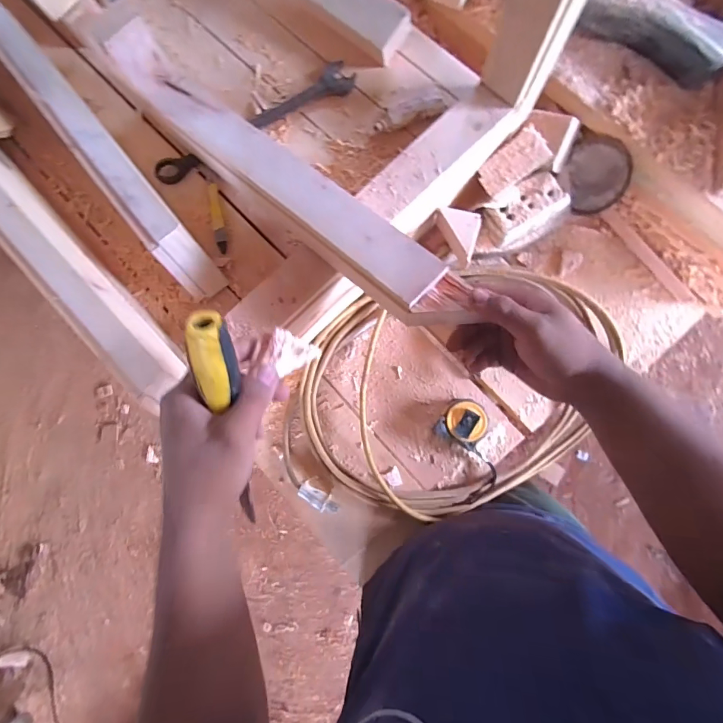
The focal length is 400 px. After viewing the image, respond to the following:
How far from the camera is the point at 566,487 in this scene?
1357 mm

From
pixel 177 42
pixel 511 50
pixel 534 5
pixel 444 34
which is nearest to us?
pixel 534 5

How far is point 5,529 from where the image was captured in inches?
54.12

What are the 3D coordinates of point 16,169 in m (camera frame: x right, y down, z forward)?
(-0.481, -0.267, 0.515)

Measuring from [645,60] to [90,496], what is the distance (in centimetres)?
184.7

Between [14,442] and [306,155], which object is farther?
[14,442]

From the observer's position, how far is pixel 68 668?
1296mm

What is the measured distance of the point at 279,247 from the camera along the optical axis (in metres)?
0.51

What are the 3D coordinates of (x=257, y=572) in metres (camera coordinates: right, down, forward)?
(-0.362, 0.714, 1.334)

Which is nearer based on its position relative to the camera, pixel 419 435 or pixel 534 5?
pixel 534 5

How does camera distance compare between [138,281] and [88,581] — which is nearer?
[138,281]

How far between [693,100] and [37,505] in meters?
2.00

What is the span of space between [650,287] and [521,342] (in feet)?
1.18

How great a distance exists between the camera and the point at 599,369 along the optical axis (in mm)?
346

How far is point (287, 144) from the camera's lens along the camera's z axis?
0.53 metres

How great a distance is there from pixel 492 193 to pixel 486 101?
0.11 meters

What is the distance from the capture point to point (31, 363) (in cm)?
147.3

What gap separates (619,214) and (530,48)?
28.7cm

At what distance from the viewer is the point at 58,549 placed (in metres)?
1.35

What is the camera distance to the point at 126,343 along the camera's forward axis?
376mm

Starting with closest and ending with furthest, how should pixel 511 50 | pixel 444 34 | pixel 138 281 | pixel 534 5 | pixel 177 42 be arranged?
pixel 534 5 < pixel 511 50 < pixel 138 281 < pixel 177 42 < pixel 444 34

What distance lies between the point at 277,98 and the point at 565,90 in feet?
1.26

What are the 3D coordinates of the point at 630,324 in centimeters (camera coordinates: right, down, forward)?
(37.3, -5.3, 58.9)
